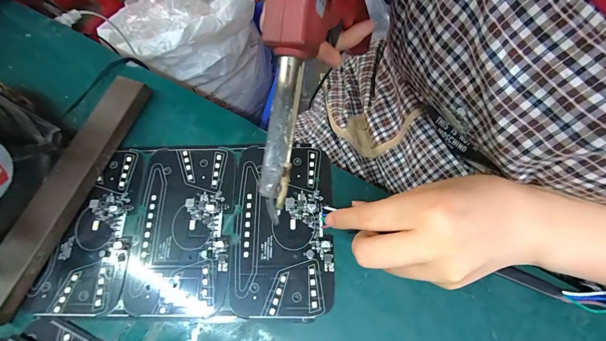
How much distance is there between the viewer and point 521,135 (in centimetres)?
17.1

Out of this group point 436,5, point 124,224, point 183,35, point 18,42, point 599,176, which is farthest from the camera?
point 183,35

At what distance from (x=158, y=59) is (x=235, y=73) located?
0.195 metres

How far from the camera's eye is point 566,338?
0.661ft

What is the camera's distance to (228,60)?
0.700m

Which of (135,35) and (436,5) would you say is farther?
(135,35)

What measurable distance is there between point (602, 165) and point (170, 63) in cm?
69.5

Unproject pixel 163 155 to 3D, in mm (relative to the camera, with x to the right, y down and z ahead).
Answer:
(-122, -13, 255)

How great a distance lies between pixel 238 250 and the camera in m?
0.225

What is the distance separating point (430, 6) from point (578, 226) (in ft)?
0.540

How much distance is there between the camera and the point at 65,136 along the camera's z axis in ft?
0.823

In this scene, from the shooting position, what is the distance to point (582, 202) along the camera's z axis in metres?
0.180

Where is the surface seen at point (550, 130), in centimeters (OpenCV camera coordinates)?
(13.5, -2.2, 16.1)

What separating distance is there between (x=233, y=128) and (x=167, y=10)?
23.35 inches

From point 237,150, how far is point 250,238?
0.076 meters

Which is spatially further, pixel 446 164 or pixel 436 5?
pixel 446 164

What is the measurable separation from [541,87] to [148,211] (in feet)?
0.912

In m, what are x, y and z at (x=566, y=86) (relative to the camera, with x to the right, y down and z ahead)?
(0.135, -0.043, 0.151)

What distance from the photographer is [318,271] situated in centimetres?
21.9

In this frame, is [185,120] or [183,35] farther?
[183,35]

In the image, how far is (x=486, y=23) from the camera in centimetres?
16.3

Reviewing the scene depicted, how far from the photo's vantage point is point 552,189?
19.0 cm

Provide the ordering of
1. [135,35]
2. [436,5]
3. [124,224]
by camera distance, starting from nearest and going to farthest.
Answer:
[436,5] → [124,224] → [135,35]
